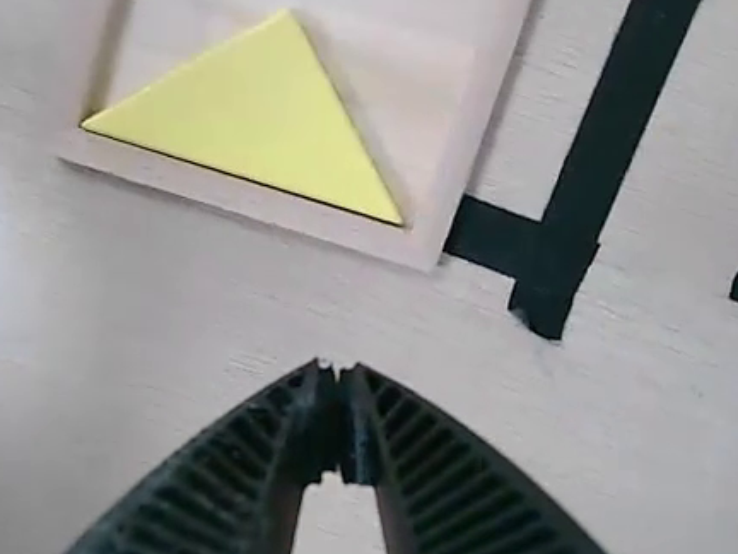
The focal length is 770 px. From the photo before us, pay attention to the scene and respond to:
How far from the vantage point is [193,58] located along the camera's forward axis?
223mm

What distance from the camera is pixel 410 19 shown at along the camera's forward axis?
22.2 cm

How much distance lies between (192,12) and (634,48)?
0.127m

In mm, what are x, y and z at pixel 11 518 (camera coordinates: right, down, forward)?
(-120, 81, 260)

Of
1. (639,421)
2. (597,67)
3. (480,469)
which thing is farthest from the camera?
(639,421)

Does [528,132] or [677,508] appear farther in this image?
[677,508]

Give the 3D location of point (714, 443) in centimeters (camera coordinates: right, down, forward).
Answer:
(11.0, 5.3, 24.6)

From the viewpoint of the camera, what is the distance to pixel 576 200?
0.232 metres

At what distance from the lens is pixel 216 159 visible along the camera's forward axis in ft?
0.747

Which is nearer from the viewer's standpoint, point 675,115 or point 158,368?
point 675,115

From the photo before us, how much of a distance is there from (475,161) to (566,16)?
0.156 feet

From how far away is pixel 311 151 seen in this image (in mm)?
226

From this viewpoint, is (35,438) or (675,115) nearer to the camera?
(675,115)

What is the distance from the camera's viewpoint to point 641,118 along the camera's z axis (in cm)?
22.7

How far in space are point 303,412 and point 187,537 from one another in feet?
0.102

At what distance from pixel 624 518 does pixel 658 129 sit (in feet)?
0.410

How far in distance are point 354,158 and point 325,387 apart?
110 millimetres

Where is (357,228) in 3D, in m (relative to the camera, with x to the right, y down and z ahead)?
(-0.003, -0.015, 0.234)

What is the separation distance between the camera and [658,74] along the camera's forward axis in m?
0.224

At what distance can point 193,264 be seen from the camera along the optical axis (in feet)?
0.789

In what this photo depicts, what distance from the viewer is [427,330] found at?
24.2cm

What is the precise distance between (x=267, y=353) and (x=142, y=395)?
1.70 inches

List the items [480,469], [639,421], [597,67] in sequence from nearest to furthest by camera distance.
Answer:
[480,469], [597,67], [639,421]
